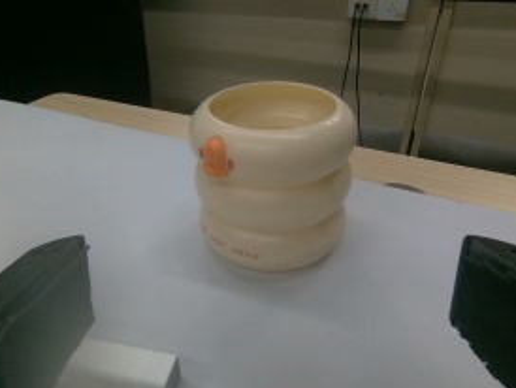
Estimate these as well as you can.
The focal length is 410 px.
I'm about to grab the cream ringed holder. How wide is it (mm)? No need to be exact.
96
